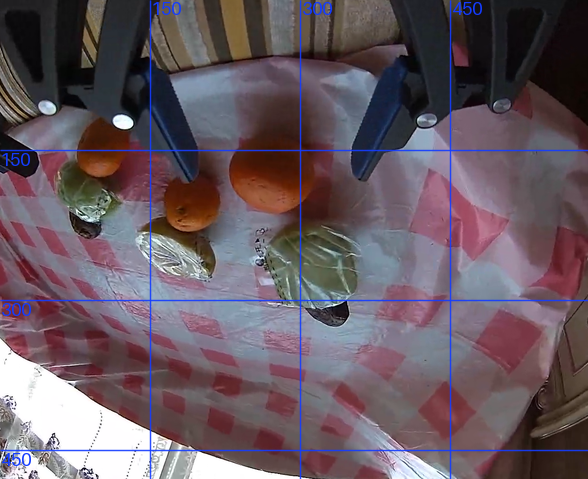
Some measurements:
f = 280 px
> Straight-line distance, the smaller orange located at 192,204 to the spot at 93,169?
roughly 7.4cm
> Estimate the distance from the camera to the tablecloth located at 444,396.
roughly 24.3cm
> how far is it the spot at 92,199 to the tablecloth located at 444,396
roughly 37.7cm
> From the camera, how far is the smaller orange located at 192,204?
roughly 16.1cm
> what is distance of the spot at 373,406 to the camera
roughly 31.7cm
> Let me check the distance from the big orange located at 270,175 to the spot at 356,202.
roughly 6.5cm
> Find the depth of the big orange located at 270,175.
roughly 13.3cm
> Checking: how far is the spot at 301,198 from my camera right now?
roughly 14.2cm
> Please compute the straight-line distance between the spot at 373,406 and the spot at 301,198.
roughly 31.7cm
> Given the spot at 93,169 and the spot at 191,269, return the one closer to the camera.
the spot at 93,169
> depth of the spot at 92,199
roughly 15.5cm
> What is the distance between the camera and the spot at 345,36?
roughly 11.0cm
